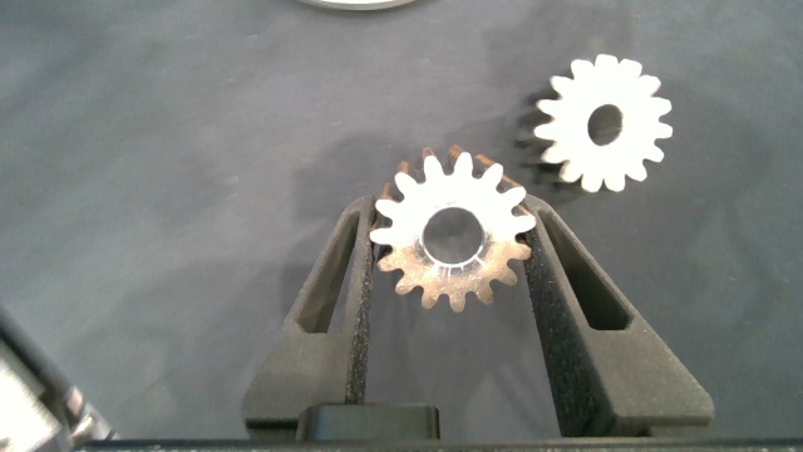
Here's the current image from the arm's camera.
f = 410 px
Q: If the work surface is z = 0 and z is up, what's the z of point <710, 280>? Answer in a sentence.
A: It's 0.000 m up.
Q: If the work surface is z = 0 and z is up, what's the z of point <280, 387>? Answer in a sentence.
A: It's 0.118 m up.
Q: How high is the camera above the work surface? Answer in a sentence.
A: The camera is at 0.181 m.
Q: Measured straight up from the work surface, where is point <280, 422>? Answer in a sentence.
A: It's 0.122 m up.
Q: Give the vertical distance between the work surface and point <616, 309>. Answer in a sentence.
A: Its height is 0.104 m.
